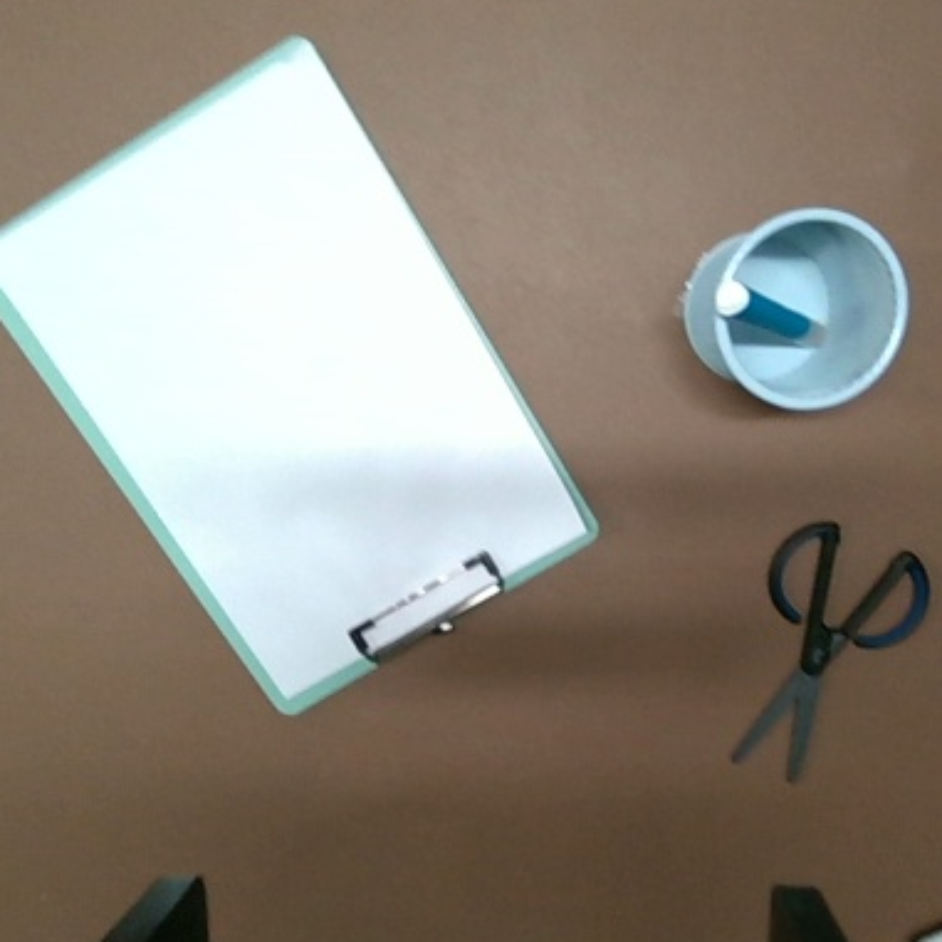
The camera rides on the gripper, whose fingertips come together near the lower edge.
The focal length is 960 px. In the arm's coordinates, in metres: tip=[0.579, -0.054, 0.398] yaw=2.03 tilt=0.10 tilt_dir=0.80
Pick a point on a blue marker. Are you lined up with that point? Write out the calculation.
Blue marker: at (765, 310)
Going straight down, the gripper lands at: (510, 521)
Offset right in the image ≈ 0.123 m
Offset up in the image ≈ 0.113 m
Image right, in the arm's axes = (cos(yaw), sin(yaw)) = (cos(2.03), sin(2.03)) = (-0.443, 0.896)
Image up, in the arm's axes = (-sin(yaw), cos(yaw)) = (-0.896, -0.443)
Move = offset right × image right + offset up × image up = 0.123 × (-0.443, 0.896) + 0.113 × (-0.896, -0.443) = (-0.156, 0.060) m
Target = tip + move = (0.579, -0.054) + (-0.156, 0.060) = (0.423, 0.006) m
Distance to move = √((-0.156)² + 0.060²) = 0.167 m
Lined up (within 0.02 m)? 0.167 ≥ 0.02, so no
